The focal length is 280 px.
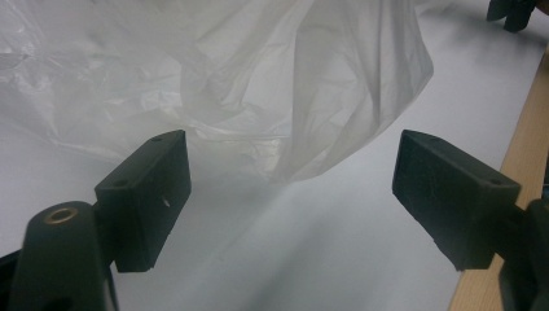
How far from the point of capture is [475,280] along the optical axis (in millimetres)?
143

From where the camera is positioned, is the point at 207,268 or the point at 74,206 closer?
the point at 74,206

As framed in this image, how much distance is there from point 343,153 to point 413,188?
86mm

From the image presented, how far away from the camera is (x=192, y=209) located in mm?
136

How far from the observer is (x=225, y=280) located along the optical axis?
0.117m

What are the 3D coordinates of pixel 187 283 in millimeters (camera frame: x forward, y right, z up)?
(115, -36, -52)

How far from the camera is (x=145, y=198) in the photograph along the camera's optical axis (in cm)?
7.3

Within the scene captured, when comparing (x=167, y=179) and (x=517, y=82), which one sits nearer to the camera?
(x=167, y=179)

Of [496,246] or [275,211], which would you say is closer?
[496,246]

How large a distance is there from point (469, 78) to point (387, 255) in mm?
231

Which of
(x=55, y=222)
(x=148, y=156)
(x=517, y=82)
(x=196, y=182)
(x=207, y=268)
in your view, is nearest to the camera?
(x=55, y=222)

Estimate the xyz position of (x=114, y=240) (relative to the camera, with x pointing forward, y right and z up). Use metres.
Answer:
(0.070, -0.040, -0.021)

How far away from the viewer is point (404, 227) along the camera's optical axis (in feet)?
0.501

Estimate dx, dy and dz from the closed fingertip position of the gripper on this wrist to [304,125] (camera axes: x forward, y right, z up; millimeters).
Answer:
(76, 15, 15)

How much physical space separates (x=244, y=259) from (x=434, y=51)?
297 mm

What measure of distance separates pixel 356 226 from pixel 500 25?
429 millimetres

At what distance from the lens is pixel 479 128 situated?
22.5 cm

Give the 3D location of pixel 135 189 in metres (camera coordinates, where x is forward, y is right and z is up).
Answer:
(0.068, -0.034, -0.008)

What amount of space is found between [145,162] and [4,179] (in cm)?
10.2

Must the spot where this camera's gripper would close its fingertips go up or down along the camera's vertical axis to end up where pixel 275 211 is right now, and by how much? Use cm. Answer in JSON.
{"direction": "down", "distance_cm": 3.3}

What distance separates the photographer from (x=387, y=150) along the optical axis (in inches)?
7.38

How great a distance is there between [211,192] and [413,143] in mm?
96

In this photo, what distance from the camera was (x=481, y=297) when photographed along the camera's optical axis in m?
0.138

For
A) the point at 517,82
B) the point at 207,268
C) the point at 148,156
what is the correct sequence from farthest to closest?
the point at 517,82 > the point at 207,268 > the point at 148,156

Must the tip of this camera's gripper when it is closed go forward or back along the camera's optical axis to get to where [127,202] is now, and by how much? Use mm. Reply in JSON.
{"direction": "back", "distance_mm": 40}

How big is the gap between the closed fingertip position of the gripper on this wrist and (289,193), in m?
0.050

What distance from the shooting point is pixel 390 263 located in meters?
0.137
